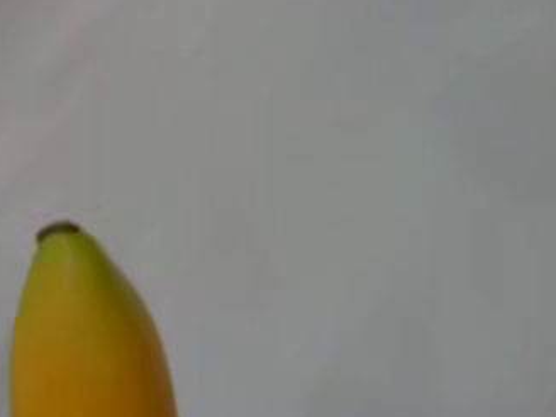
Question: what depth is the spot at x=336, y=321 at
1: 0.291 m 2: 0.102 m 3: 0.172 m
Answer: 1

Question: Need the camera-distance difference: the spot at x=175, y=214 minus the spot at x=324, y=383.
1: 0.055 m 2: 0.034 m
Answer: 1

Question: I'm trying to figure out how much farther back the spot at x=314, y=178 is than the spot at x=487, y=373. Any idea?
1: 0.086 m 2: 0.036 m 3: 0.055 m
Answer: 3

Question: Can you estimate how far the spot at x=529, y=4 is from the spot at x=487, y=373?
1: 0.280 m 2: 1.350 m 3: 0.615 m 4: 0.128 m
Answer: 4

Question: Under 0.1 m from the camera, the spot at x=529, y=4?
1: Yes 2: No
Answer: 2

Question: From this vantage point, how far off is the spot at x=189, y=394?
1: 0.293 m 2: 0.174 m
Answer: 1

